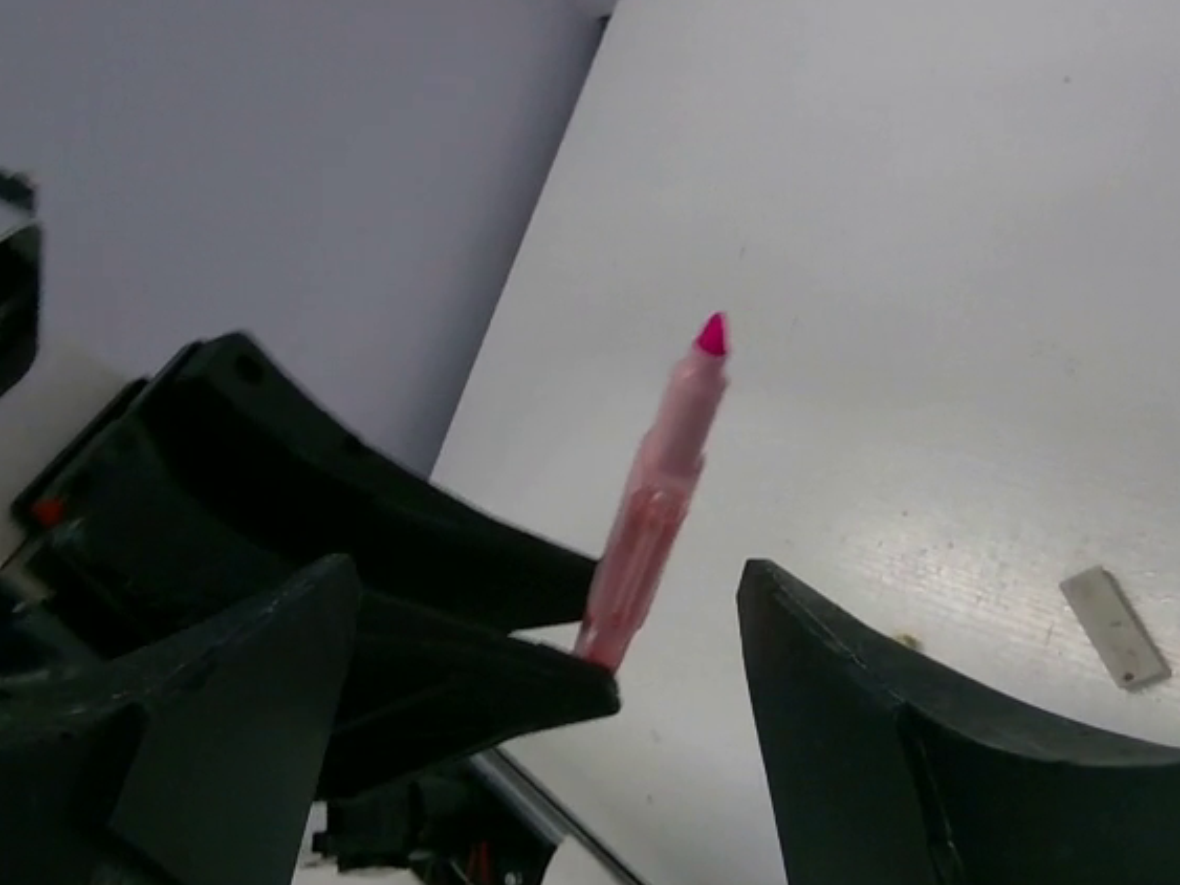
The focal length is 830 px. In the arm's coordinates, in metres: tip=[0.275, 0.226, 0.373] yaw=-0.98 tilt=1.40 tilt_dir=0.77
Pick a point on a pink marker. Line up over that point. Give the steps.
Pink marker: at (667, 468)
Where the gripper would land: (643, 608)
Gap right in the picture ≈ 0.018 m
Gap up in the picture ≈ 0.021 m
Picture right, in the arm's axes = (cos(yaw), sin(yaw)) = (cos(-0.98), sin(-0.98)) = (0.557, -0.830)
Picture up, in the arm's axes = (-sin(yaw), cos(yaw)) = (0.830, 0.557)
Move = gap right × picture right + gap up × picture up = 0.018 × (0.557, -0.830) + 0.021 × (0.830, 0.557) = (0.027, -0.003) m
Target = tip + move = (0.275, 0.226) + (0.027, -0.003) = (0.302, 0.223) m
Length of the move = √(0.027² + (-0.003)²) = 0.027 m
Already lined up (within 0.02 m)? 0.027 ≥ 0.02, so no
